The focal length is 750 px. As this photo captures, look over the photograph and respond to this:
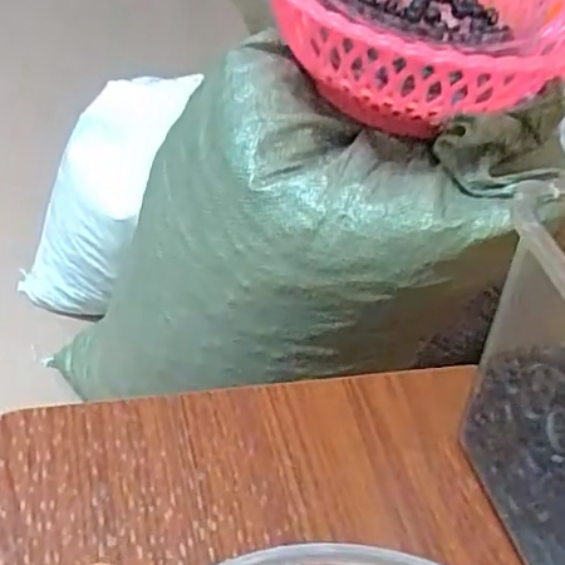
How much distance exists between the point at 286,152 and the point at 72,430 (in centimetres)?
34.0

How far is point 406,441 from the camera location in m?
0.40

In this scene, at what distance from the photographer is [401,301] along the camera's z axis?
24.60 inches

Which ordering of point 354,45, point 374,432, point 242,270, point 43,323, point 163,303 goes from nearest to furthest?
point 374,432 → point 354,45 → point 242,270 → point 163,303 → point 43,323

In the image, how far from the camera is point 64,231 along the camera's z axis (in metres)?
1.01

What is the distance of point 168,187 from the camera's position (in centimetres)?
69.3

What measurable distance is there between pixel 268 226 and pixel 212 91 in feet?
0.49

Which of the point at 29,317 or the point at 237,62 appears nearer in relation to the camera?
the point at 237,62

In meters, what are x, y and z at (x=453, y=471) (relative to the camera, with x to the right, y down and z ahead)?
(0.090, 0.100, 0.386)

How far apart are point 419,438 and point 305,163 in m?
0.30

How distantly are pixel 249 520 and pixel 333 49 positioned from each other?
38.0 centimetres

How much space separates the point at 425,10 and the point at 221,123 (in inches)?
9.00

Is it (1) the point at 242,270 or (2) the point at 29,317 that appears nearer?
(1) the point at 242,270

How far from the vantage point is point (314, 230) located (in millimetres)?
601

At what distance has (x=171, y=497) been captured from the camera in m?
0.35

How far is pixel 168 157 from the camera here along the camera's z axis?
705mm

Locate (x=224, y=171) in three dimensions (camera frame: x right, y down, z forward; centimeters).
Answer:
(-4.9, -9.0, 63.3)

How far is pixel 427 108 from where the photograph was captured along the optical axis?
1.995ft

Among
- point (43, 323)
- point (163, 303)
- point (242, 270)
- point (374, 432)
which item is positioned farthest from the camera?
point (43, 323)

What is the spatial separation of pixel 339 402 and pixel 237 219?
0.860 feet

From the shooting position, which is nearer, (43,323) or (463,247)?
(463,247)

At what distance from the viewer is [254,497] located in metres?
0.36

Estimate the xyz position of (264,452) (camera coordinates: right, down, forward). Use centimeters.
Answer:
(-1.0, 8.7, 37.3)
